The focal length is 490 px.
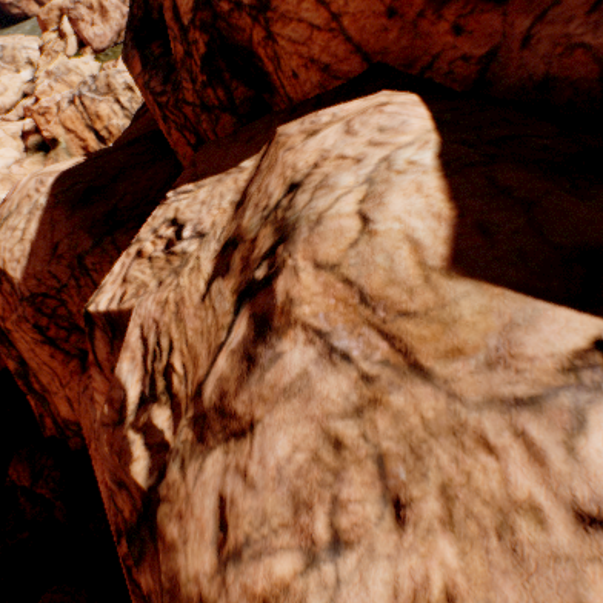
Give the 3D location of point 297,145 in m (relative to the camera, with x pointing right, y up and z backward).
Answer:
(-0.07, 2.50, -7.58)

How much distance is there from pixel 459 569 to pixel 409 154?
4.21 m

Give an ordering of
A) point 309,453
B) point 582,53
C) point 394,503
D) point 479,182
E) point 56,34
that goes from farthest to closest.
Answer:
point 56,34 → point 582,53 → point 479,182 → point 309,453 → point 394,503

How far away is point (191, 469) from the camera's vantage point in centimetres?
583

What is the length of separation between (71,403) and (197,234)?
12.8m

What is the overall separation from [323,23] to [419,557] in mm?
8112

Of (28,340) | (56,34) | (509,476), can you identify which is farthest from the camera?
(56,34)

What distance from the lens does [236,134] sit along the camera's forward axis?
10679mm

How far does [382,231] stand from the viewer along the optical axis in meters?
5.40

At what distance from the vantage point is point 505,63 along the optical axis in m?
7.29

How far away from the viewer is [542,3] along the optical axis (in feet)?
21.8

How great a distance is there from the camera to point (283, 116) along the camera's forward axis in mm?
9650

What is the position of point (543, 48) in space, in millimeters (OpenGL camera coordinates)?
(3415, 3591, -6766)

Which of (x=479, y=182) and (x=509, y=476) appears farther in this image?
(x=479, y=182)

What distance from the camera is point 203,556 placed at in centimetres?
521

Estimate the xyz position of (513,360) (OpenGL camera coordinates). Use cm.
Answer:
(176, -46, -436)

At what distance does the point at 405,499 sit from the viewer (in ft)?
14.3

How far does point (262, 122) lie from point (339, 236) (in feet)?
18.9

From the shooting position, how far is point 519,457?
162 inches

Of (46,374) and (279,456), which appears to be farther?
(46,374)

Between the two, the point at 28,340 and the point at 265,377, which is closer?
the point at 265,377

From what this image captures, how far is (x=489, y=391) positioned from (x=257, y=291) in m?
2.92

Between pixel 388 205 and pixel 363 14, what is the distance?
4.56 meters
